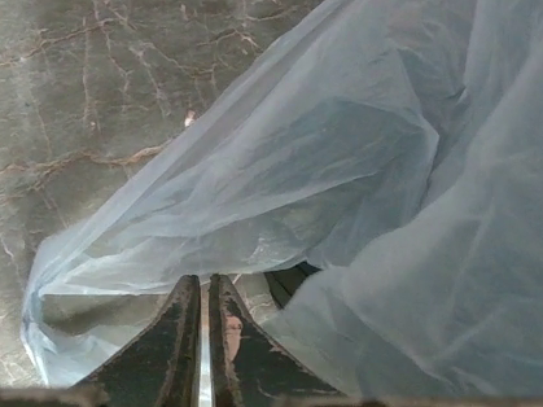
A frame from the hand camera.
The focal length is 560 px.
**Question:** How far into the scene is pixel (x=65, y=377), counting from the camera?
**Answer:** 18.1 centimeters

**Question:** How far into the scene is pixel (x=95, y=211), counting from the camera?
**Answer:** 17.4 centimeters

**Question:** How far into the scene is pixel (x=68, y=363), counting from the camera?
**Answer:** 18.0 centimeters

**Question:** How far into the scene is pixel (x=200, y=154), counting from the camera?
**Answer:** 18.2 centimeters

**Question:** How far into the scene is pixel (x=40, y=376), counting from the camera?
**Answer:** 18.0 centimeters

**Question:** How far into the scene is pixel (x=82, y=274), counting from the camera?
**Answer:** 17.3 centimeters

